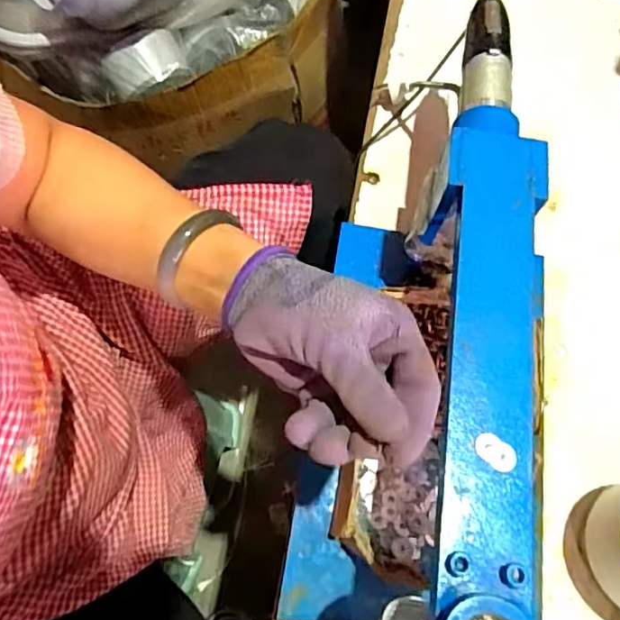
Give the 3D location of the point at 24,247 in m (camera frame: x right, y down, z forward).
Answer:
(-0.271, -0.060, 0.533)

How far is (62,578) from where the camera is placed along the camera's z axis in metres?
0.503

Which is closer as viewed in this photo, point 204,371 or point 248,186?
point 248,186

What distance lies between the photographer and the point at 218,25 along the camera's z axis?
80.4 cm

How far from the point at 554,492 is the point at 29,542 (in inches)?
16.84

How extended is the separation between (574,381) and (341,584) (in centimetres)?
27.4

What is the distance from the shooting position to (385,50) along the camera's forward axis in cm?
65.5

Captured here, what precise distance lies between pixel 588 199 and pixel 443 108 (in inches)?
7.14

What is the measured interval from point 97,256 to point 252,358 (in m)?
0.139

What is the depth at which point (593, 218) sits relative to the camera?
59.3cm

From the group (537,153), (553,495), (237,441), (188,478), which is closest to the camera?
(537,153)

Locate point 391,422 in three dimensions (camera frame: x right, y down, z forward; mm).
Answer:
(36, 50, 261)

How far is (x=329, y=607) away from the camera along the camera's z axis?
0.448 metres

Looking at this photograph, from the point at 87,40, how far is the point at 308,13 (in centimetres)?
30.8

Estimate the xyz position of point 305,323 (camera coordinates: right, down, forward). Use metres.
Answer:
(-0.003, 0.006, 0.296)

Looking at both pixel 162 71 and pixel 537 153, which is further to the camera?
pixel 162 71

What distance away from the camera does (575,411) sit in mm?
524

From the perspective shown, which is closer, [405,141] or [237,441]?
[405,141]

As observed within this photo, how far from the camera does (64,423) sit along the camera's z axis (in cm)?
47.6

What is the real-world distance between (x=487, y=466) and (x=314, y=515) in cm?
18.7

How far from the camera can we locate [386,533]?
44.9 cm

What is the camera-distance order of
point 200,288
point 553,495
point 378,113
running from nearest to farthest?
point 200,288, point 553,495, point 378,113

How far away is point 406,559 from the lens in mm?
435
